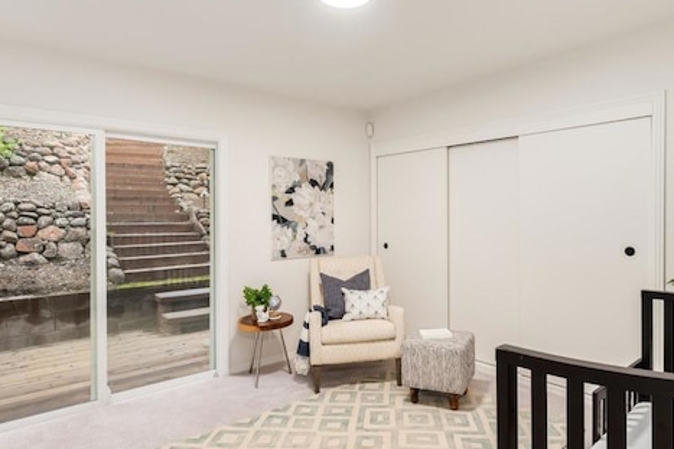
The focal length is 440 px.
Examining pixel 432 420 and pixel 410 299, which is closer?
pixel 432 420

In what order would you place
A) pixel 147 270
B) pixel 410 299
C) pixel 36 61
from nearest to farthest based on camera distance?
pixel 36 61, pixel 147 270, pixel 410 299

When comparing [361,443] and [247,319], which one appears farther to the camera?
[247,319]

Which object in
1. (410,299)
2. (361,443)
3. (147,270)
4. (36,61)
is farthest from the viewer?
(410,299)

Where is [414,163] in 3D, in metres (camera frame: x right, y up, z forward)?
(0.75, 0.57, 4.13)

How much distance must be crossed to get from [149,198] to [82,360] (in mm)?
1219

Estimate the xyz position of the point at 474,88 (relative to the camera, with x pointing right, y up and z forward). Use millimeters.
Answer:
(1135, 1115, 3546)

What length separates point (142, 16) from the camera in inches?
98.8

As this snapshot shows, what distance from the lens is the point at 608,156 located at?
8.91 ft

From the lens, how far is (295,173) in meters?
4.10

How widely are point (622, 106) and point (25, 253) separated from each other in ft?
12.9

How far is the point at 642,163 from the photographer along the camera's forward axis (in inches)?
100

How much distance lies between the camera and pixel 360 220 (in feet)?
14.9

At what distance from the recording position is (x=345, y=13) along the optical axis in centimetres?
240

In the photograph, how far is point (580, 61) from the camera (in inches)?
112

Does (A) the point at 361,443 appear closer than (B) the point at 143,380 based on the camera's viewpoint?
Yes

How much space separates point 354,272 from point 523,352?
111 inches

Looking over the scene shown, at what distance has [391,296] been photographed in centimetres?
440

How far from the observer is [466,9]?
2310 mm

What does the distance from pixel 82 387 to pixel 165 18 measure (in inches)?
99.0

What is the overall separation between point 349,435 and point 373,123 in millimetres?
3038

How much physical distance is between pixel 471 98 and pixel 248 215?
6.93 feet

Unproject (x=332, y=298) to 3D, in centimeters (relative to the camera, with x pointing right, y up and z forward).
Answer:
(-2, -61, 370)
